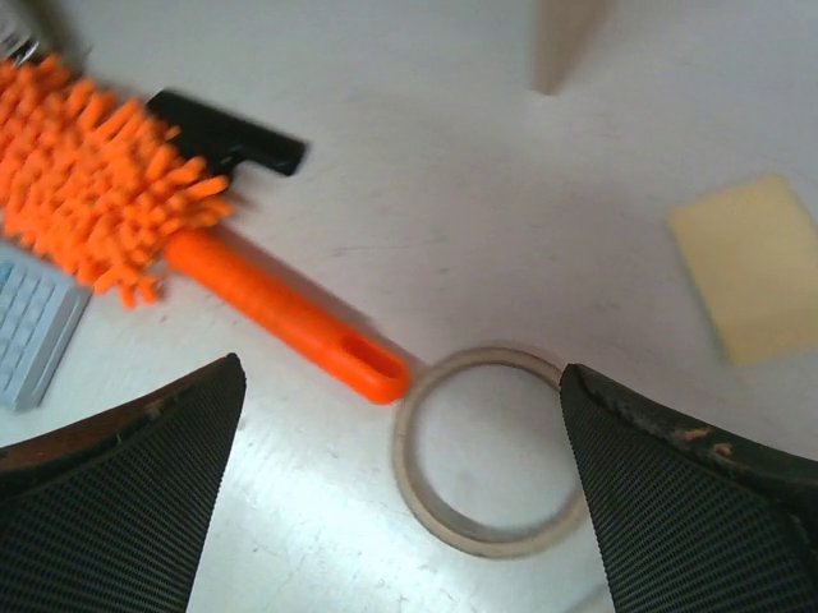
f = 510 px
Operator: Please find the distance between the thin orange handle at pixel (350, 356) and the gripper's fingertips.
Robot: The distance from the fingertips to the thin orange handle at pixel (350, 356) is 8.2 cm.
